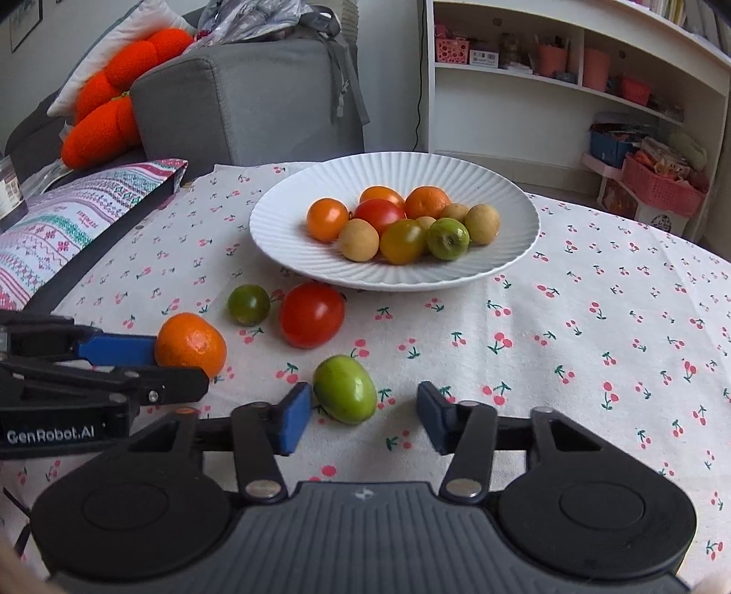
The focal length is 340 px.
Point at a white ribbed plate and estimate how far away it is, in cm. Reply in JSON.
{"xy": [278, 217], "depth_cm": 24.1}
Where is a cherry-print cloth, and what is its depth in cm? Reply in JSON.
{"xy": [607, 326], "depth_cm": 18.9}
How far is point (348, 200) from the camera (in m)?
0.286
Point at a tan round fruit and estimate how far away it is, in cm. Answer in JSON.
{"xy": [483, 219], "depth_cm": 20.3}
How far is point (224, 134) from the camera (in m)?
0.393
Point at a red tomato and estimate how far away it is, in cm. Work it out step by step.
Location: (313, 310)
Opposite edges: (280, 307), (341, 324)
Span in pixels = √((341 - 280)² + (324 - 307)²) = 63 px
Actual span ≈ 3.6 cm
Depth = focal length · actual span / span in pixels = 340 · 3.6 / 63 = 19.4 cm
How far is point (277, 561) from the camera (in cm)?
3.8
